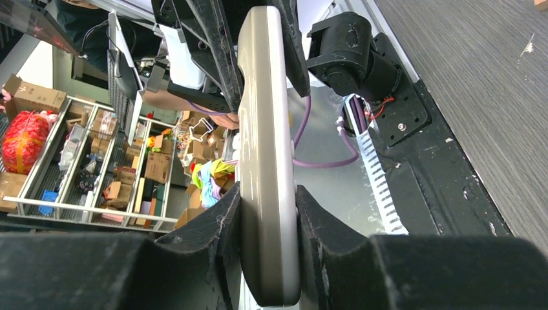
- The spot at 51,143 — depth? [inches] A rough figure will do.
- about 124 in
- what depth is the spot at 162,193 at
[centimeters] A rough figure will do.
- about 360 cm
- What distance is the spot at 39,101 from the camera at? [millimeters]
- about 3192 mm
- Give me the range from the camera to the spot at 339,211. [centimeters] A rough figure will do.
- about 46 cm
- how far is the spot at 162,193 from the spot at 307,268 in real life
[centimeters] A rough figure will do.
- about 385 cm
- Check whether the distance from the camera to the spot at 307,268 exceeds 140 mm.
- no
